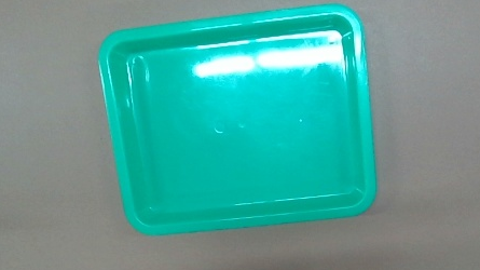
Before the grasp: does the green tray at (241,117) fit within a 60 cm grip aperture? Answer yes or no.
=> yes
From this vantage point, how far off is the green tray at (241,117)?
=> 55.7 cm
